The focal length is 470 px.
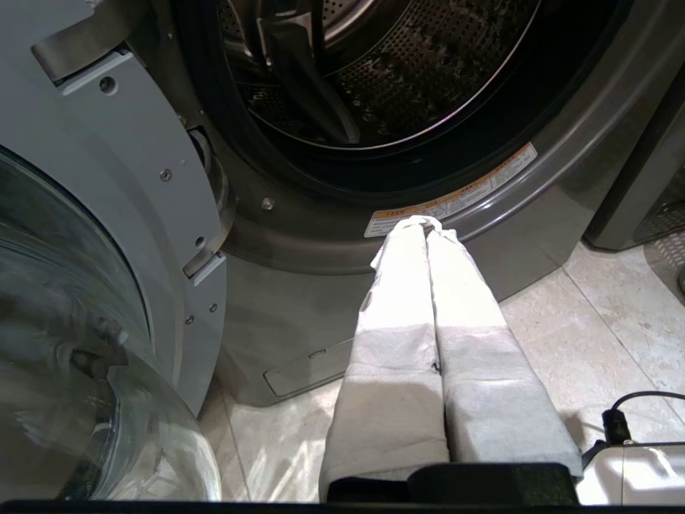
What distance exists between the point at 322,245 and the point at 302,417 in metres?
0.380

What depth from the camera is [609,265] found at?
90.0 cm

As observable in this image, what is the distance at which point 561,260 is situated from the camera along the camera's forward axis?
847 mm

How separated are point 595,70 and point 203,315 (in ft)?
1.677

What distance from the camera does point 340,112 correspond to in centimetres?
76.5

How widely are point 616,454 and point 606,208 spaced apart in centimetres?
50.1

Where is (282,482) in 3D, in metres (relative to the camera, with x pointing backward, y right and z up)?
(-0.735, -0.094, -0.356)

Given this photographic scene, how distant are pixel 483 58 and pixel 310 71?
33.7 centimetres

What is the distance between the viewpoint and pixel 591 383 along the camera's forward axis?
77.3 cm

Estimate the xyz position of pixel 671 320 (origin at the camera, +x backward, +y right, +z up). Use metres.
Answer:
(-0.823, 0.616, -0.120)

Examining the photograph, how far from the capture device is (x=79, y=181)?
263 mm

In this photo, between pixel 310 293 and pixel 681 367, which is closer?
pixel 310 293

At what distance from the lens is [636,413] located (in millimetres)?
737

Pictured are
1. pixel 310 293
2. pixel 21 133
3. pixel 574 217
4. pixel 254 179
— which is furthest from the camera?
pixel 574 217

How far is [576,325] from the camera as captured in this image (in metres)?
0.834

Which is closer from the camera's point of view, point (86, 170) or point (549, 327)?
point (86, 170)

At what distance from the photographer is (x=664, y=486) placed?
450 millimetres
